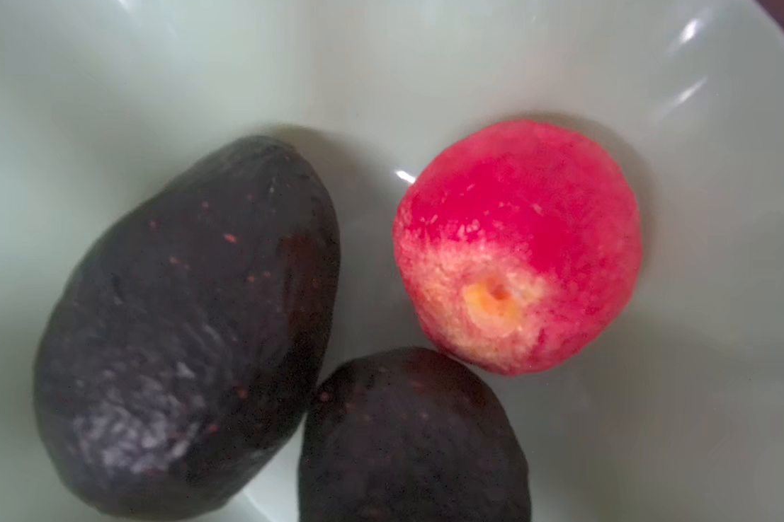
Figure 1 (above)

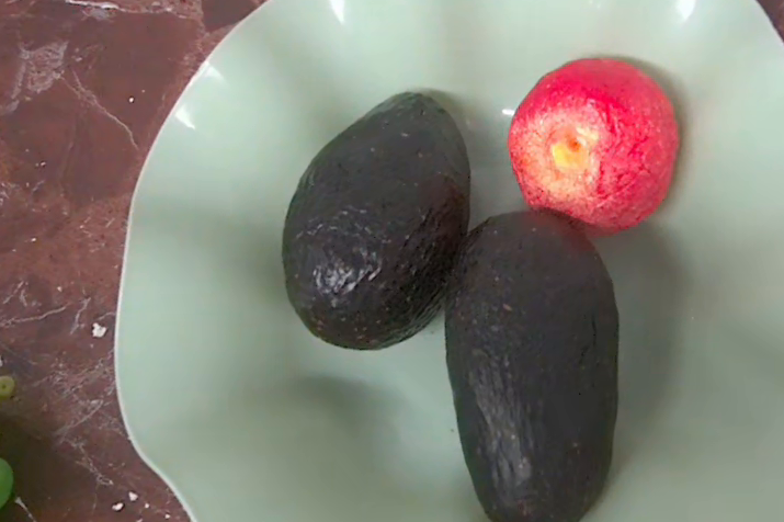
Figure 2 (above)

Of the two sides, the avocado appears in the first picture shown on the left.
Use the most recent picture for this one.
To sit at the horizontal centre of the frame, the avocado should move left.
